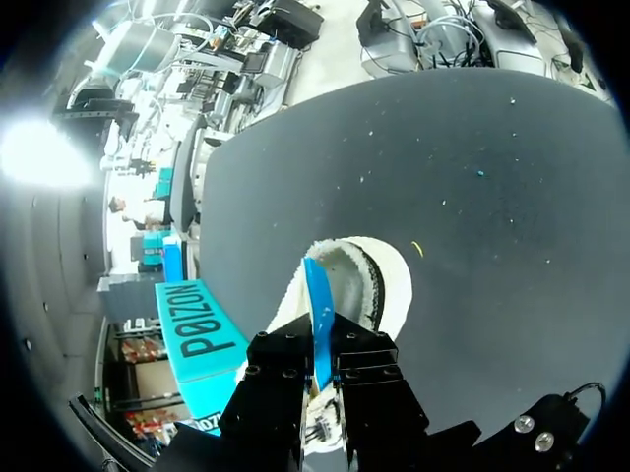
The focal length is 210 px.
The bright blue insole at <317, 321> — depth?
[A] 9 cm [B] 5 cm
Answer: [A] 9 cm
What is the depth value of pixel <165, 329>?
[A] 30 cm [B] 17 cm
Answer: [A] 30 cm
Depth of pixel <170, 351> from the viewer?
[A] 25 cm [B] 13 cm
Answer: [A] 25 cm
